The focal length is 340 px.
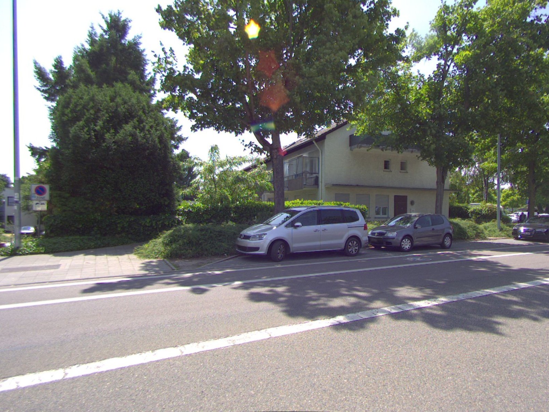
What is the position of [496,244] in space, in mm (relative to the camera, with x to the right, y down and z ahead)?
(10267, 1701, 15092)

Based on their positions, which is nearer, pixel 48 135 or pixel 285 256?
pixel 285 256

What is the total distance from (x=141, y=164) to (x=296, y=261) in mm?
8219

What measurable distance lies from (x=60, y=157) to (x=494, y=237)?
21.1 metres

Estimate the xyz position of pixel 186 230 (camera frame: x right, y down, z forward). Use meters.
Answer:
(-2.93, 0.78, 11.48)

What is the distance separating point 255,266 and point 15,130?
886 cm

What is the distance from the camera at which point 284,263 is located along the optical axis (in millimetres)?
9547

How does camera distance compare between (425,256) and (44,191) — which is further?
(44,191)

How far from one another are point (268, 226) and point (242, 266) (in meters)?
1.76

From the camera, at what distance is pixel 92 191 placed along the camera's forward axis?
44.9ft

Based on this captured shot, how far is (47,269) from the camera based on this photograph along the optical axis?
8.71 metres

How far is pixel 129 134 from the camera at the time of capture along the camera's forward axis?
45.5 feet

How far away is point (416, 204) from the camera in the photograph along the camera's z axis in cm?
2746

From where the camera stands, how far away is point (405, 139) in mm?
18486

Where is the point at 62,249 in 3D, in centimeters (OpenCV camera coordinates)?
(-706, 140, 1167)

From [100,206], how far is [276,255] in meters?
10.9

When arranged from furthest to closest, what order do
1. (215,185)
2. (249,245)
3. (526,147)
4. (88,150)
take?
(526,147), (215,185), (88,150), (249,245)

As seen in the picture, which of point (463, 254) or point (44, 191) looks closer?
point (463, 254)

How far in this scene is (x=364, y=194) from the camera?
2595cm

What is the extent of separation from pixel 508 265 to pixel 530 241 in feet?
35.4

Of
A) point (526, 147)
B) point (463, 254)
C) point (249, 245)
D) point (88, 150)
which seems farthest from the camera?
point (526, 147)

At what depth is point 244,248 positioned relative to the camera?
10.6m

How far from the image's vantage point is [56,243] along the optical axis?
11.8 meters
